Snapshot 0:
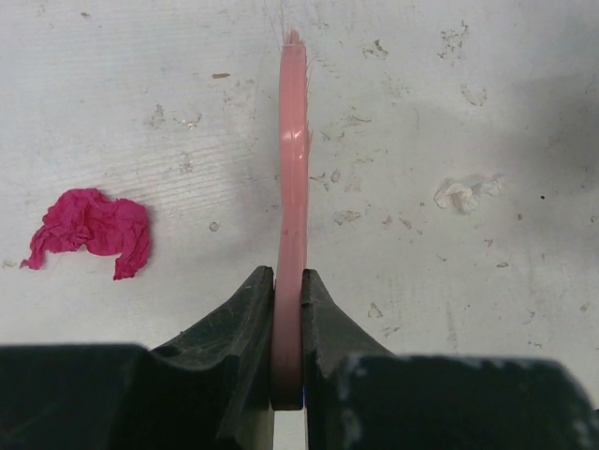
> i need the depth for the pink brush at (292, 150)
15.1 cm
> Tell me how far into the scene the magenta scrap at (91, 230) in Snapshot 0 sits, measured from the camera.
27.1 cm
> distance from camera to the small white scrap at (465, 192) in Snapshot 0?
33.8 cm
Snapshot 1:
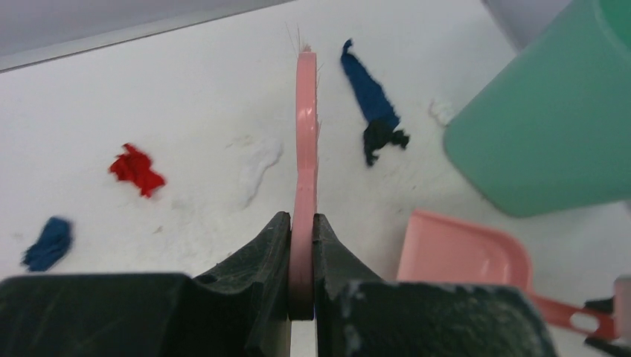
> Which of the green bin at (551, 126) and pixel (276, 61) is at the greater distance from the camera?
Pixel (276, 61)
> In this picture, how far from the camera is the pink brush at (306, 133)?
16.1 cm
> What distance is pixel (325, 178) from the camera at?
45.1 cm
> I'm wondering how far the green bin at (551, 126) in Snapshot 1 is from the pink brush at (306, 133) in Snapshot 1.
28.9 cm
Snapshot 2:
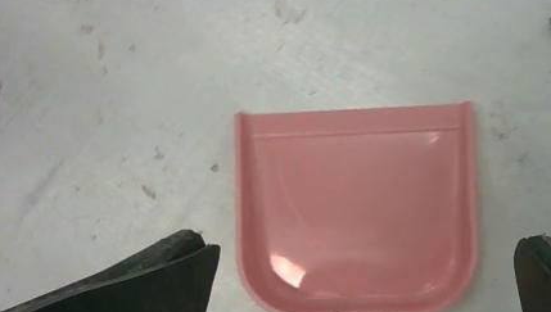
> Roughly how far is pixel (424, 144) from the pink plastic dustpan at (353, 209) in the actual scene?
6.0 cm
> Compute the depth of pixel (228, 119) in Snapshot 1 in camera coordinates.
45.5 cm
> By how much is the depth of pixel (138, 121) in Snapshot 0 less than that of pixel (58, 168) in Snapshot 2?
9.9 cm
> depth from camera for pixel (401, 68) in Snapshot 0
32.5 cm
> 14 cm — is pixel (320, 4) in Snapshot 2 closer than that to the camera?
Nope
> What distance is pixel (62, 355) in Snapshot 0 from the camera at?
3.4 cm
